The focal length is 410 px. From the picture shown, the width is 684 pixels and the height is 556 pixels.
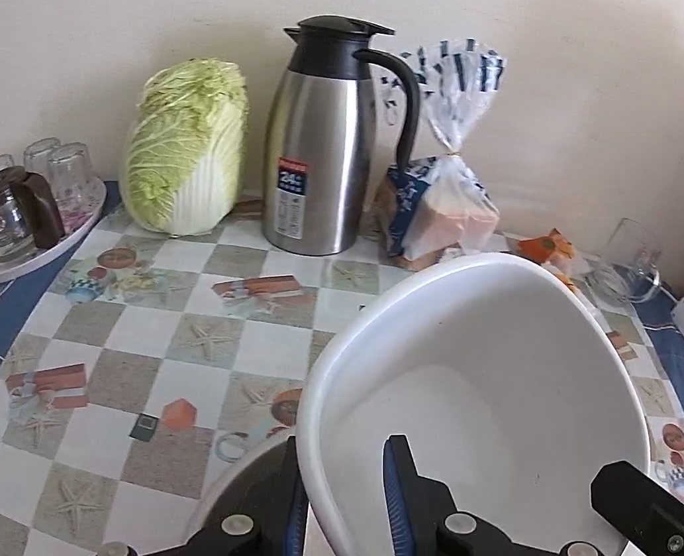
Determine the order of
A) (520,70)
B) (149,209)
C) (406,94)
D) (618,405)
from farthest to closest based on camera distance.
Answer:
(520,70)
(149,209)
(406,94)
(618,405)

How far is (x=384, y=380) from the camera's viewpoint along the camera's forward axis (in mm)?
133

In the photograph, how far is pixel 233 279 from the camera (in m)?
0.434

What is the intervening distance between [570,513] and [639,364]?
44.6 centimetres

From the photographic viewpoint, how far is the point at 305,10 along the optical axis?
435 mm

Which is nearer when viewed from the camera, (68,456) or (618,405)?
(618,405)

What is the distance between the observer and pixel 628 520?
81mm

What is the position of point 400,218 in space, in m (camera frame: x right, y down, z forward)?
(0.066, -0.068, 0.452)

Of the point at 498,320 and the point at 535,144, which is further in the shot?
the point at 535,144

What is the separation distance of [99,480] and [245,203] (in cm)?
41.2

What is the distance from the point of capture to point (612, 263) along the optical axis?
522mm

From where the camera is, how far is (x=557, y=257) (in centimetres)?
51.4

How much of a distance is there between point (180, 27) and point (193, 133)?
216 millimetres

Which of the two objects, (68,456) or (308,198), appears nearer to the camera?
(68,456)

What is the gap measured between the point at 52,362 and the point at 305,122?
1.140ft

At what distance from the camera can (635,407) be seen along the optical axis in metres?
0.104

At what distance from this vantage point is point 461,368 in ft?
0.457

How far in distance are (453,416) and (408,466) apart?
2.09 inches

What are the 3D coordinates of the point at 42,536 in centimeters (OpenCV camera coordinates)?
(-22.4, 17.7, 19.1)

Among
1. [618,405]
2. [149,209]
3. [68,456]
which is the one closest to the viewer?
[618,405]

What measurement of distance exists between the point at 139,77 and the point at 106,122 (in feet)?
0.308

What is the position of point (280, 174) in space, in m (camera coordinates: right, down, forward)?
(-0.067, -0.115, 0.434)

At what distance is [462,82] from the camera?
0.374m
